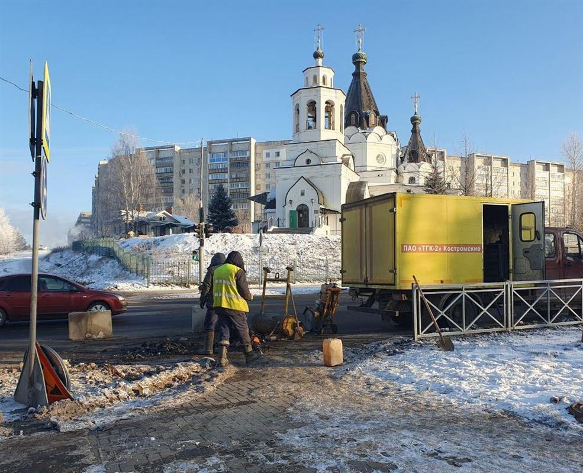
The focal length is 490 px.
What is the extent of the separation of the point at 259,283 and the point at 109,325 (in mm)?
20269

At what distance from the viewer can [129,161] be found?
58875 mm

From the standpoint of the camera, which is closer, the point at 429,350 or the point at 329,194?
the point at 429,350

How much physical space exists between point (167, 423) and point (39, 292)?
32.7ft

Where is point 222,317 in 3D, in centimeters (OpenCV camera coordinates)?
(-111, 129, 791)

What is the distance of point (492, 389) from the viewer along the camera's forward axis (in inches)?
242

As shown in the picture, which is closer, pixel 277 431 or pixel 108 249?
pixel 277 431

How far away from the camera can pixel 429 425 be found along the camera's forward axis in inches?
193

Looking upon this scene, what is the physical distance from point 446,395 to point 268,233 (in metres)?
40.2

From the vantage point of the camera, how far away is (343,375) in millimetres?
7234

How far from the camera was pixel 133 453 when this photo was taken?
4.25 m

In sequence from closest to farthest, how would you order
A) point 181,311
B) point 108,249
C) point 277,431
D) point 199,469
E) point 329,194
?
1. point 199,469
2. point 277,431
3. point 181,311
4. point 108,249
5. point 329,194

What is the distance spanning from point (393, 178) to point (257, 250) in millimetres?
33418

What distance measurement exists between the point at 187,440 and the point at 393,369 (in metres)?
3.74

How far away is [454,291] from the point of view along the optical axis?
10.6 meters

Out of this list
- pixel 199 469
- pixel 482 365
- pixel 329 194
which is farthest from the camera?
pixel 329 194

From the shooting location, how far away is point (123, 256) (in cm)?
3641

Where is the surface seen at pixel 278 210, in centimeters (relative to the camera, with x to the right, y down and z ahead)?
(-143, -290, 5425)

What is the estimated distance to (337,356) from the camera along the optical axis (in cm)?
785

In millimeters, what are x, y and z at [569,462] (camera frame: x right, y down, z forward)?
(2240, 1827, 3980)

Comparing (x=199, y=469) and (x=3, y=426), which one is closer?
(x=199, y=469)

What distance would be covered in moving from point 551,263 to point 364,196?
4201cm

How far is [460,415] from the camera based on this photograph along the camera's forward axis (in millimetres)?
5246
